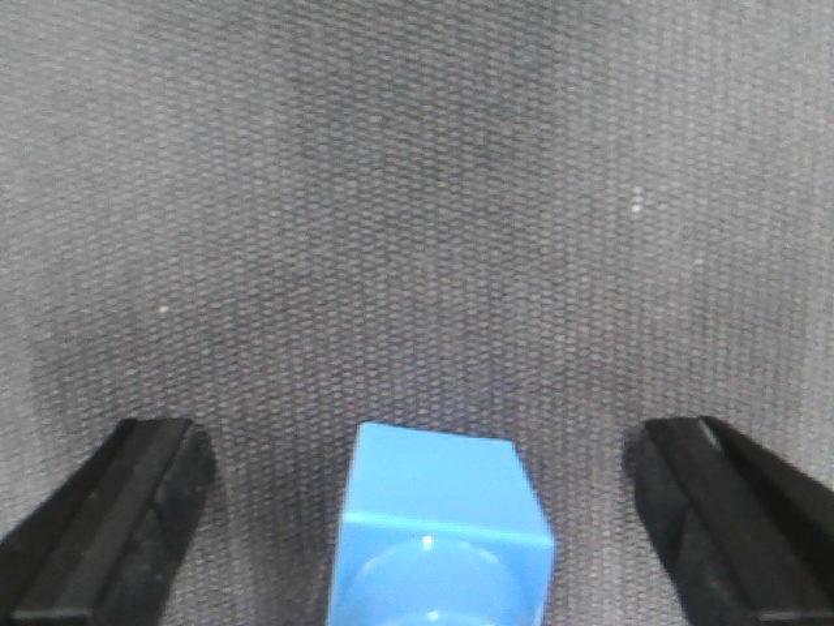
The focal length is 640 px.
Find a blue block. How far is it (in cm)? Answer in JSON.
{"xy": [437, 489], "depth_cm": 10.3}
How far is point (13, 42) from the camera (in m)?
0.125
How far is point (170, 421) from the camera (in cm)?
11.6
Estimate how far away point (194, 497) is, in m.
0.105
